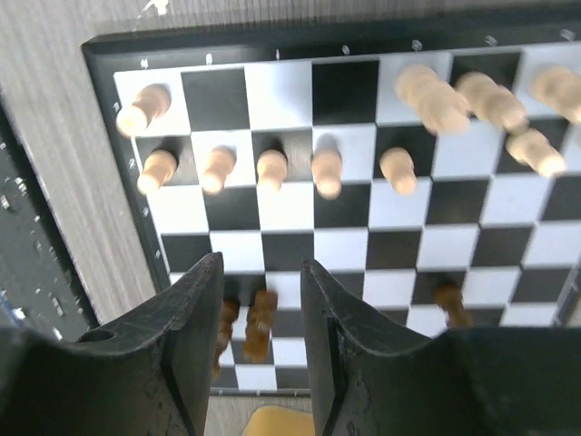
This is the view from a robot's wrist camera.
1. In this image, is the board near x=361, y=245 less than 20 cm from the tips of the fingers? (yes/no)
Yes
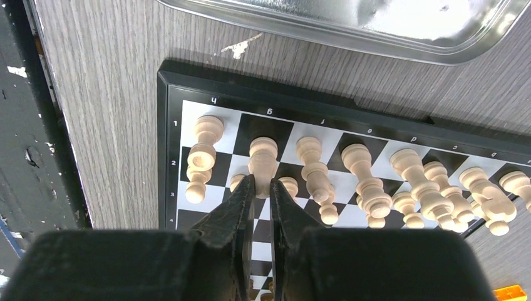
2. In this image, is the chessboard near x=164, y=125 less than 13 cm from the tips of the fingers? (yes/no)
Yes
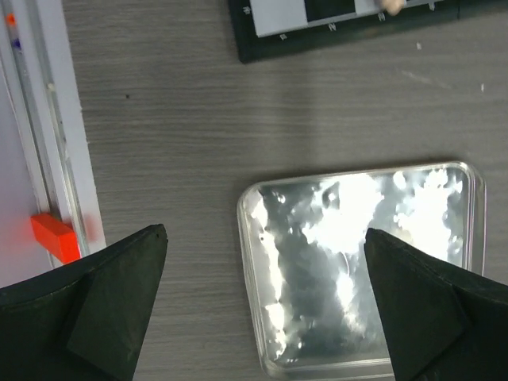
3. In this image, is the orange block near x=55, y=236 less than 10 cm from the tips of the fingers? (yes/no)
No
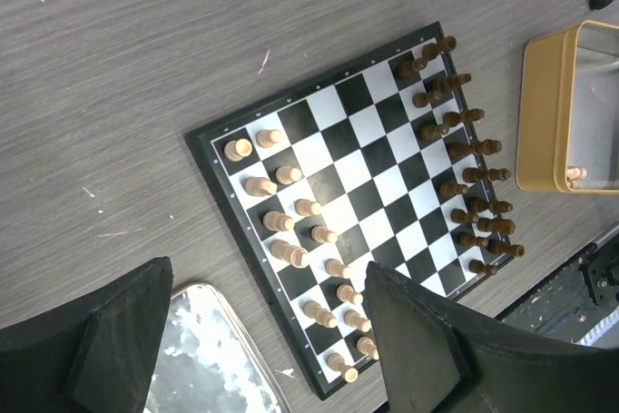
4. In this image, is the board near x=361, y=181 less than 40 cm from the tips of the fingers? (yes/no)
Yes
